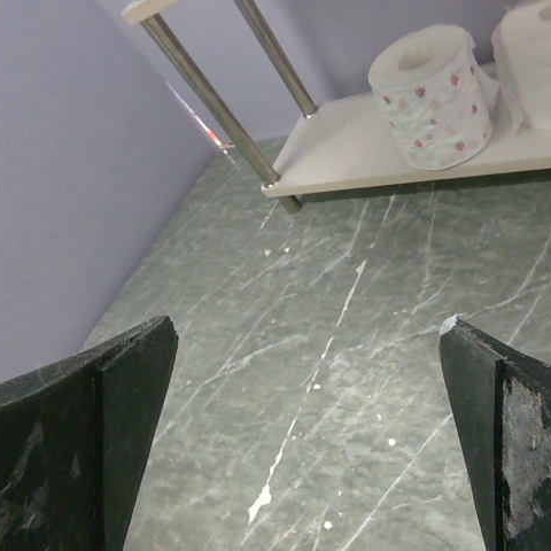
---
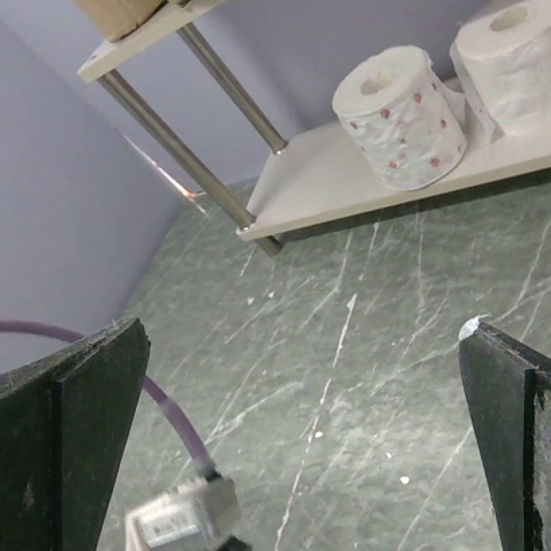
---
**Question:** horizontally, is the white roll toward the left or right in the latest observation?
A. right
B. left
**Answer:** A.

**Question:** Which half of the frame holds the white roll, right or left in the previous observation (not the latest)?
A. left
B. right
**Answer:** B.

